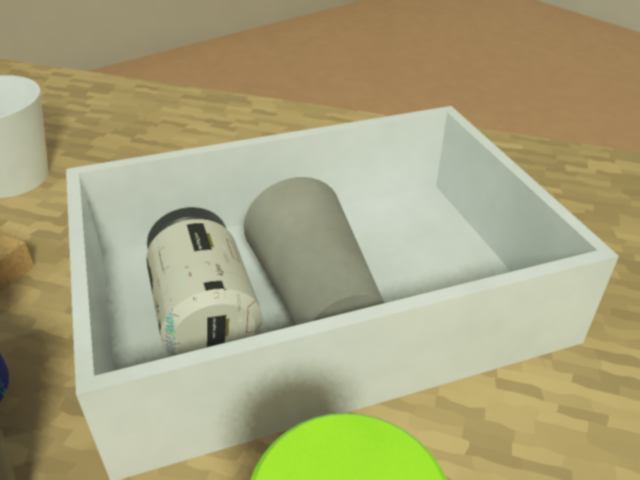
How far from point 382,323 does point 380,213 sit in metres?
0.199

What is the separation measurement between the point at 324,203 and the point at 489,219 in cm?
14.1

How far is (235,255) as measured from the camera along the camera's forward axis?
0.388m

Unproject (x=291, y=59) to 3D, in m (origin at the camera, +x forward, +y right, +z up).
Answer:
(3.024, -0.141, 0.895)

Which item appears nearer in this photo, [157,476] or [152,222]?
[157,476]

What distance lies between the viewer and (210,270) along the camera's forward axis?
0.359 m

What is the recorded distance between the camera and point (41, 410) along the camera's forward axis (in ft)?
1.174

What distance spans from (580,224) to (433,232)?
130 millimetres

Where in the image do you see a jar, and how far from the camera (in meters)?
[199, 282], 0.350 meters

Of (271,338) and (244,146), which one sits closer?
(271,338)

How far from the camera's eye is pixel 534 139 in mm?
609

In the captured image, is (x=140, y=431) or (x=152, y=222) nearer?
(x=140, y=431)

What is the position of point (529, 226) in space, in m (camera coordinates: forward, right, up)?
(0.417, 0.143, 0.009)

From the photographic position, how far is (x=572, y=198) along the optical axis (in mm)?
529

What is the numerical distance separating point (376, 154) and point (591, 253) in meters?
0.195

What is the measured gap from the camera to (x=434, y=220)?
1.636ft

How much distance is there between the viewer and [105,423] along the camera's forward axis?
294mm

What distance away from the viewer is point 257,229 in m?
0.405
